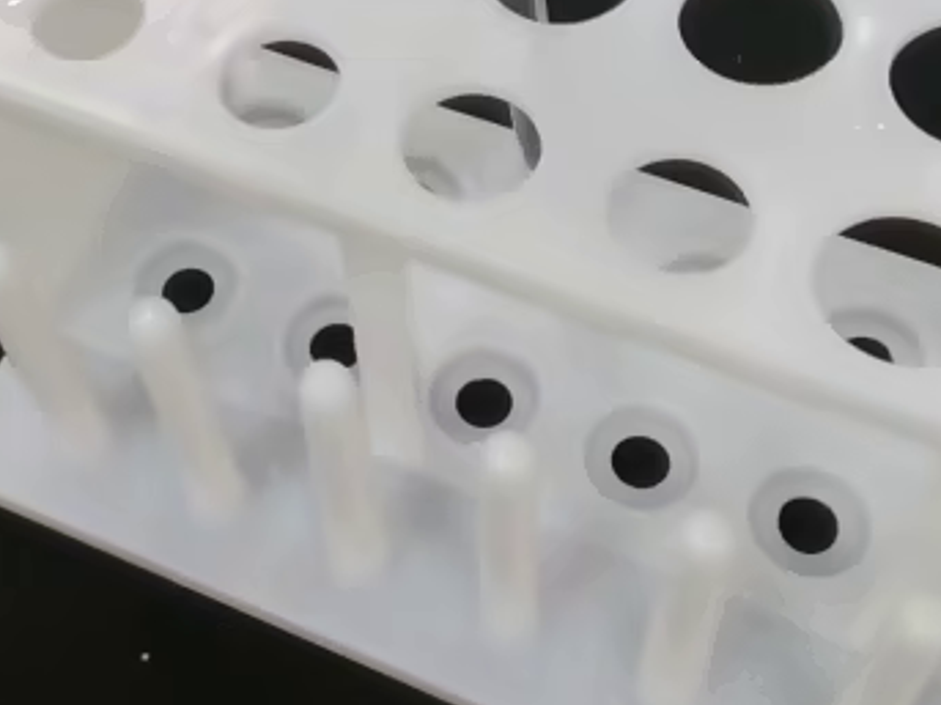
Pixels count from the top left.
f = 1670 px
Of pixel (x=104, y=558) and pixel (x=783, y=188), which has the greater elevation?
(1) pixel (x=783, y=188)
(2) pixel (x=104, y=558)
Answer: (1)
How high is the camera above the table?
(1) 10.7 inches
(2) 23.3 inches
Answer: (1)
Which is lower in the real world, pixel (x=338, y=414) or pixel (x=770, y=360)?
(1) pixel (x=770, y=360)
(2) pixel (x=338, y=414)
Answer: (2)
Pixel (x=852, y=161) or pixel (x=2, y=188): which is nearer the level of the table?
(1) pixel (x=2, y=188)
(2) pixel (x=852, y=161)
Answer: (1)
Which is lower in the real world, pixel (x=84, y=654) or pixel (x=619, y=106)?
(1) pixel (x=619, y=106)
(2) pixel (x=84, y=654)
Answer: (2)
